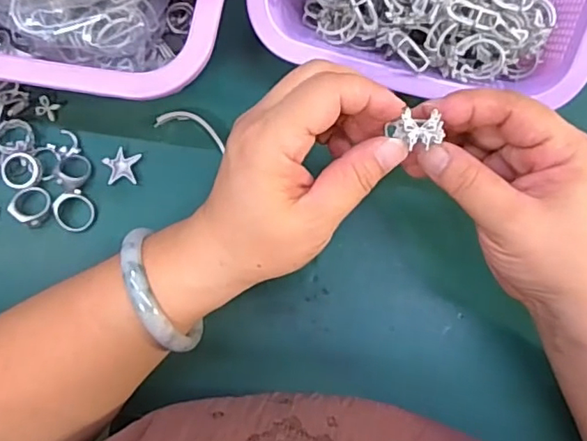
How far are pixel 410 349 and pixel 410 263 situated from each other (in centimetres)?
5.3

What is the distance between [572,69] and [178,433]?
28.0cm

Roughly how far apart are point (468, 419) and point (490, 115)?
0.187m

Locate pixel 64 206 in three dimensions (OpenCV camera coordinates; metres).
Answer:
(-0.145, -0.009, 0.345)

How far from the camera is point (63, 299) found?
0.275m

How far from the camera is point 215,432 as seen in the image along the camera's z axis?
251mm

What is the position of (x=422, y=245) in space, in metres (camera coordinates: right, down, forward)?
(0.081, 0.016, 0.343)

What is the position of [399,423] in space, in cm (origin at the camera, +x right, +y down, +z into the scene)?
(6.1, 11.6, 31.0)

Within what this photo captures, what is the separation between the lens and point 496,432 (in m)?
0.327

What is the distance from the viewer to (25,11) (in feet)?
0.960

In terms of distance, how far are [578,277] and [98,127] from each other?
29.4 cm

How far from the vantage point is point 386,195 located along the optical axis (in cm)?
34.5

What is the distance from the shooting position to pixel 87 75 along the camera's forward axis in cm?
28.1

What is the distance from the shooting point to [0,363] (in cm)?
26.5

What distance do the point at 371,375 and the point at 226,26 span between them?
24.4 cm

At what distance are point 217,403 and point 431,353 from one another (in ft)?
0.450

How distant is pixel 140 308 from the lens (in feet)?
0.845

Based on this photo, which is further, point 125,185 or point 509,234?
point 125,185

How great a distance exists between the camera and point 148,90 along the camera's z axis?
11.02 inches

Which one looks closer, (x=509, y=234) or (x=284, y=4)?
(x=509, y=234)

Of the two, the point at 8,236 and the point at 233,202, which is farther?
the point at 8,236
